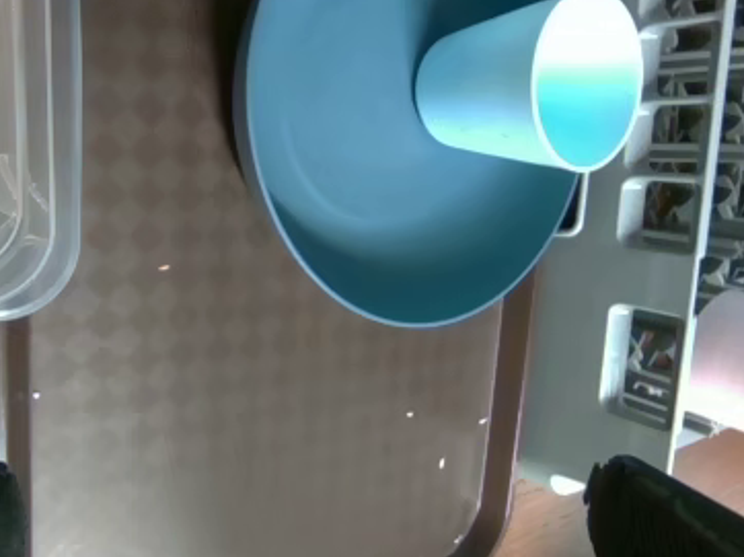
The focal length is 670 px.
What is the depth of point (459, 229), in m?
0.356
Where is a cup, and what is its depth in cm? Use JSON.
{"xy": [531, 79], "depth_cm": 26.5}
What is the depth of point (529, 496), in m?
0.459
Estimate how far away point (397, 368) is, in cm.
36.9
